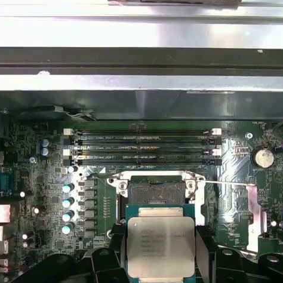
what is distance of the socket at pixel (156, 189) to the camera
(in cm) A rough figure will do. 24 cm
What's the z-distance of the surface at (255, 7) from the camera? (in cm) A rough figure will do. 27 cm
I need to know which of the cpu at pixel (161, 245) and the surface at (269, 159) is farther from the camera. The surface at (269, 159)
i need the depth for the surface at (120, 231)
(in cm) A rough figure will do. 14 cm
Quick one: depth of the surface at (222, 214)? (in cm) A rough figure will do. 25 cm
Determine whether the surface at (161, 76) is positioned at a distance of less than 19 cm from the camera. Yes
